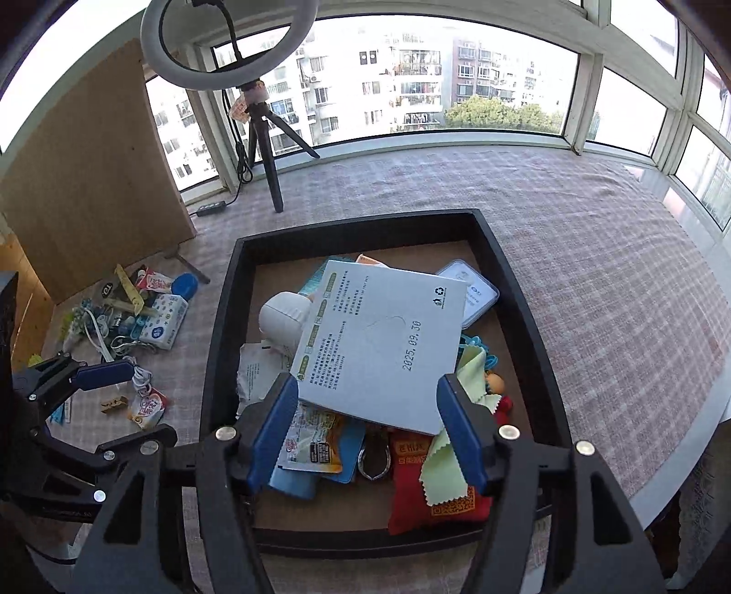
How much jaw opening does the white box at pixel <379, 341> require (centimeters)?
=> Around 11.4 centimeters
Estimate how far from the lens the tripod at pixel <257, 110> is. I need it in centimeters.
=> Around 31.8 centimeters
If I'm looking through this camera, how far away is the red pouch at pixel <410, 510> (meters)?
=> Around 0.161 meters
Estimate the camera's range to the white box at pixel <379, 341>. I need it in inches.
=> Around 7.8 inches
